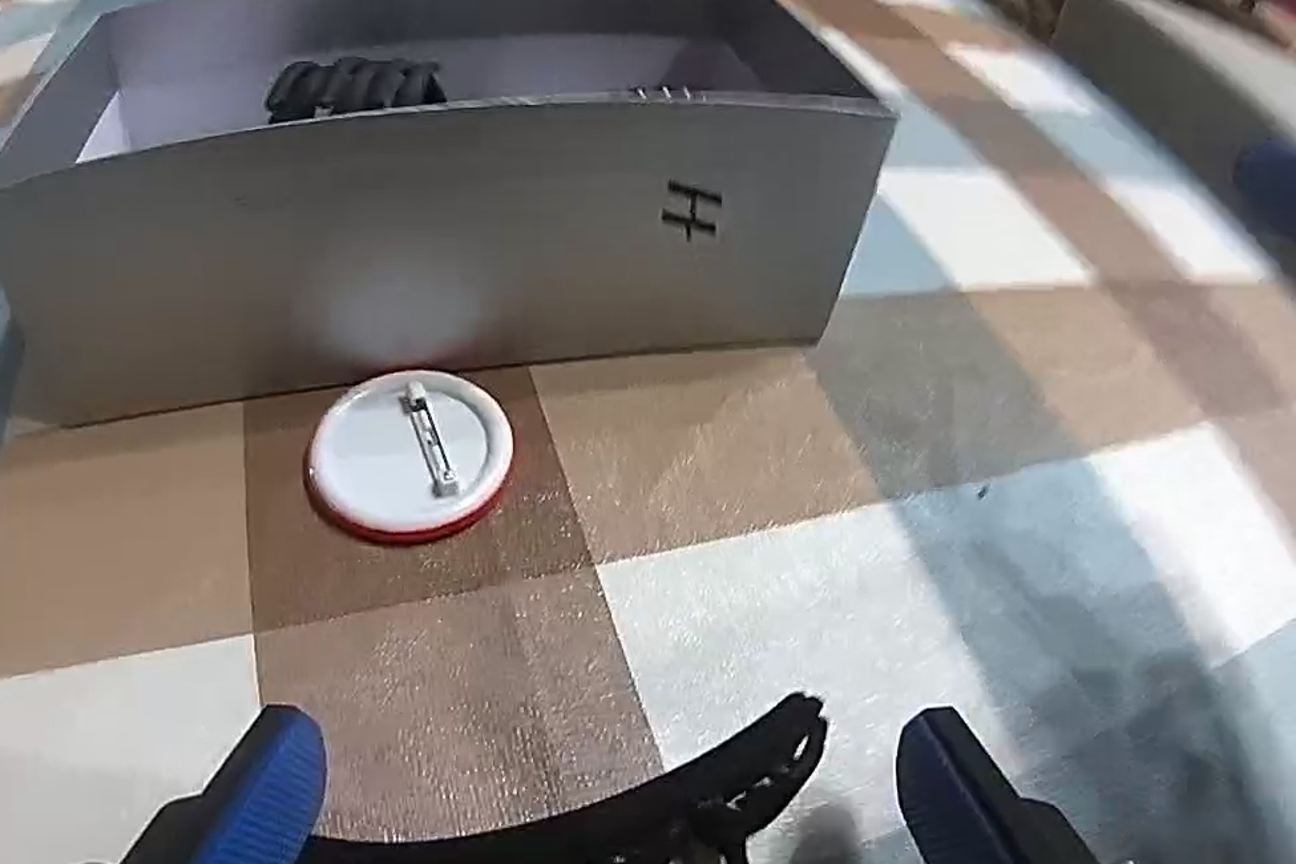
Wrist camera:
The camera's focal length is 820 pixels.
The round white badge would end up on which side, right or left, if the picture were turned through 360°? Left
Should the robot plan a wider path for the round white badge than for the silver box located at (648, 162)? No
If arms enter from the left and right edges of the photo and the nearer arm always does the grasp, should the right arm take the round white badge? No
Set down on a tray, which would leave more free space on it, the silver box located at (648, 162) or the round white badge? The round white badge
